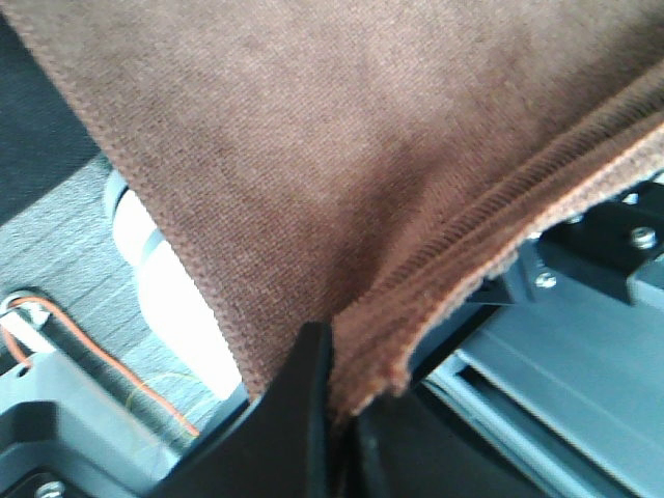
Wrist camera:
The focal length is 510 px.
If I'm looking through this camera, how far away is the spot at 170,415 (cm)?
About 111.9 centimeters.
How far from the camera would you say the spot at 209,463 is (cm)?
About 6.6 centimeters.
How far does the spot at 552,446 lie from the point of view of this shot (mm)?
About 334 millimeters.
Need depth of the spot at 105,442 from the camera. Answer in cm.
About 23.7 centimeters.
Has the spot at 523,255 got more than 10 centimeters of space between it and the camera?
Yes.
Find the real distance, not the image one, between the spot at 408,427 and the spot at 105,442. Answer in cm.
About 21.0 centimeters.
